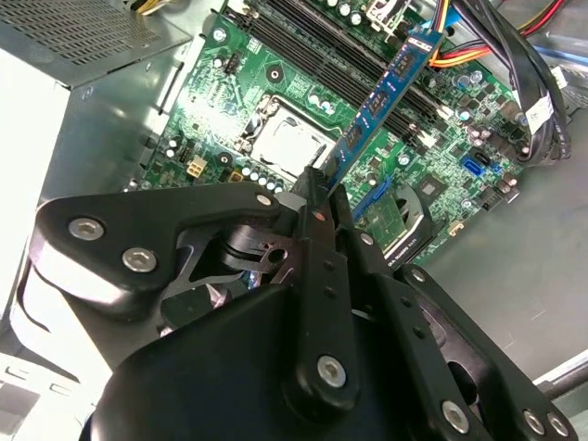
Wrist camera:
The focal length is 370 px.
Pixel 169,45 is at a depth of 21 cm.
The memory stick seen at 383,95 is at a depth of 15 cm.
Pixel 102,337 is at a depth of 7 cm.
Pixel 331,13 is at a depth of 23 cm.
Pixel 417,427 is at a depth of 7 cm.
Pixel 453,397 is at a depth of 7 cm.
